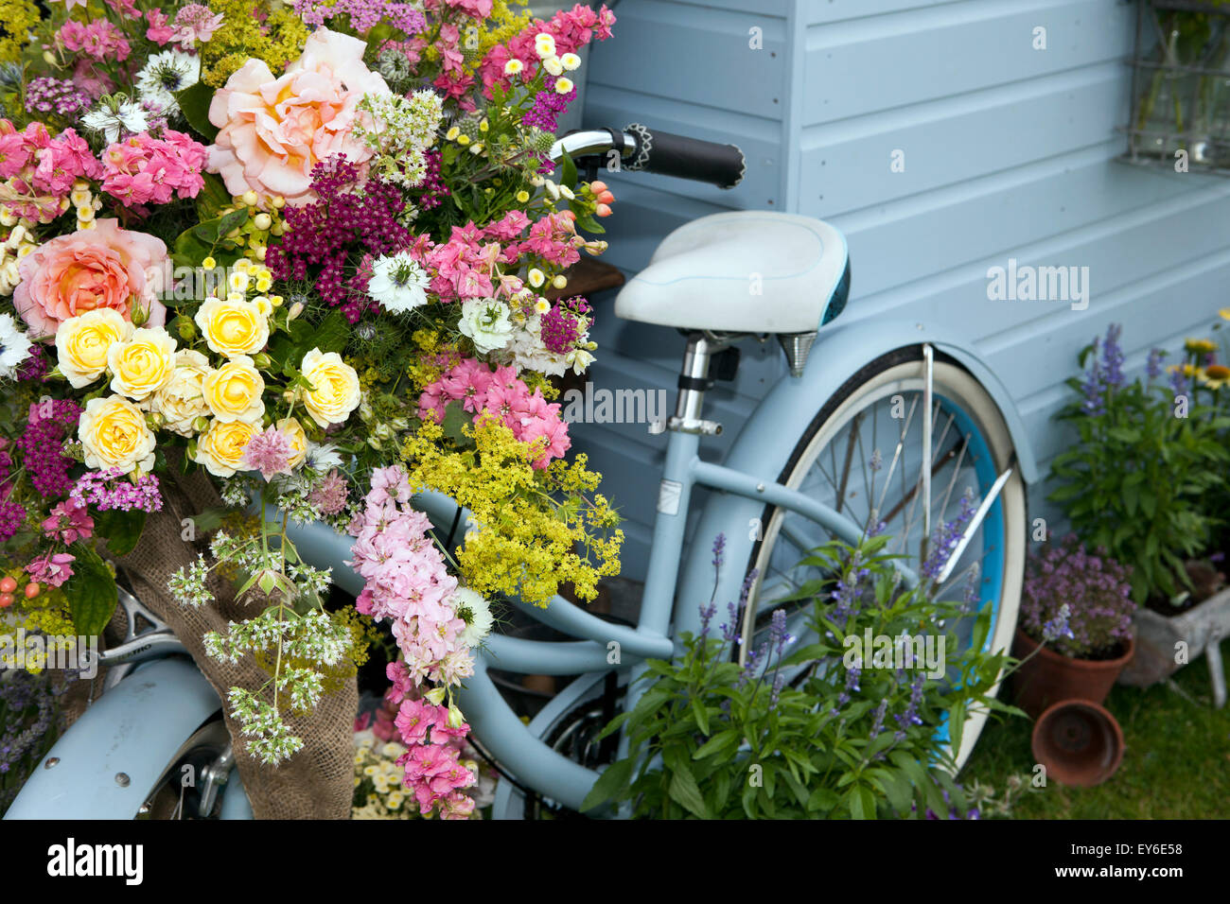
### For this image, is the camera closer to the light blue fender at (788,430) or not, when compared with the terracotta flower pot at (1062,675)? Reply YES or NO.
YES

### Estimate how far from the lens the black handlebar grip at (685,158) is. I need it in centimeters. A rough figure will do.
It's 199 cm away.

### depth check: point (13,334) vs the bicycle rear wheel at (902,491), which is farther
the bicycle rear wheel at (902,491)

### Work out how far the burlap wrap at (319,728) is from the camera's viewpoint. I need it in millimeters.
Looks like 1682 mm.

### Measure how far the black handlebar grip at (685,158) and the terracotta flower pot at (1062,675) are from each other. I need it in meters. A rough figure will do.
1.12 m

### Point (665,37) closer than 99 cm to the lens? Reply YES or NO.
NO

